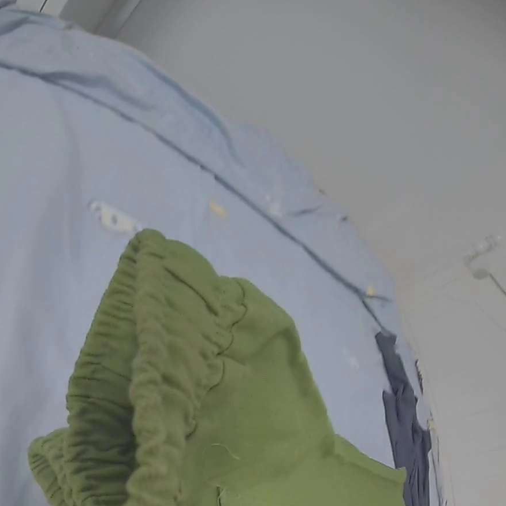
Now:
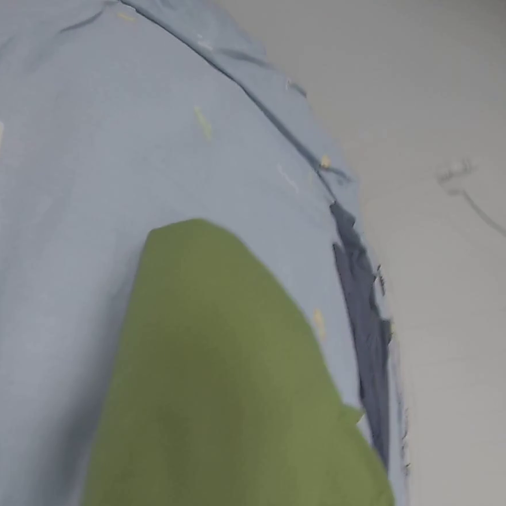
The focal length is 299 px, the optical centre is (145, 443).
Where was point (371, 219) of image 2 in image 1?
[409, 314]
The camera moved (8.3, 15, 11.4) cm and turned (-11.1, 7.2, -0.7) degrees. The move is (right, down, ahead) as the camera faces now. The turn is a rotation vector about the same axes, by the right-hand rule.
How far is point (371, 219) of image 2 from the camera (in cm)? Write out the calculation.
Same point in image 1: (409, 314)
Lens distortion: too large to triangulate
Depth ≈ 80.3 cm
